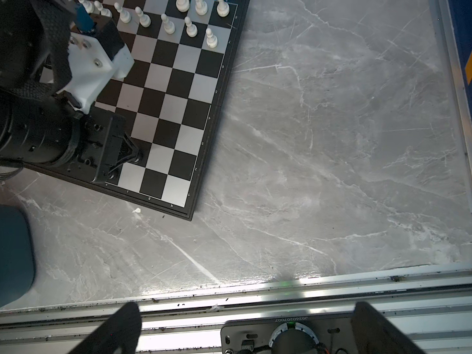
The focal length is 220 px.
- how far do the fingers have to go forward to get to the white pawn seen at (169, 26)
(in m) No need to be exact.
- 0.33 meters
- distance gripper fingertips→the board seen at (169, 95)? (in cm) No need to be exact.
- 31 centimeters
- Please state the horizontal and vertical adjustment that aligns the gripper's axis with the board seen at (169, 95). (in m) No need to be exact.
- 0.11 meters to the left / 0.06 meters up
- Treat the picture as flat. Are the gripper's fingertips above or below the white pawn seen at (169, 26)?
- below
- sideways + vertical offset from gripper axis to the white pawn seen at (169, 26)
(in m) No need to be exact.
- 0.11 meters to the left / 0.14 meters up
